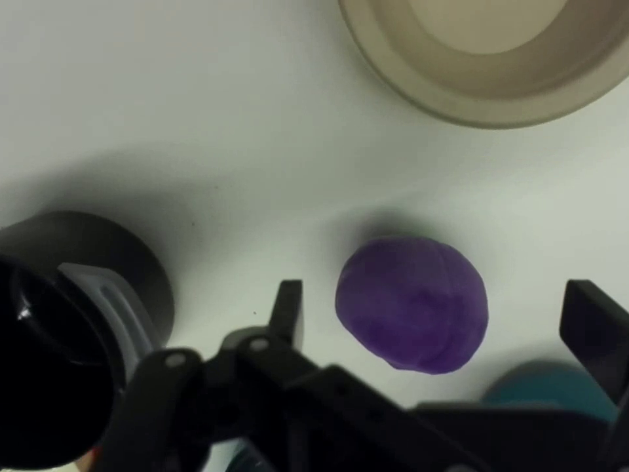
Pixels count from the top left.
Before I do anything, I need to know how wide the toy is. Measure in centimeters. 8 cm
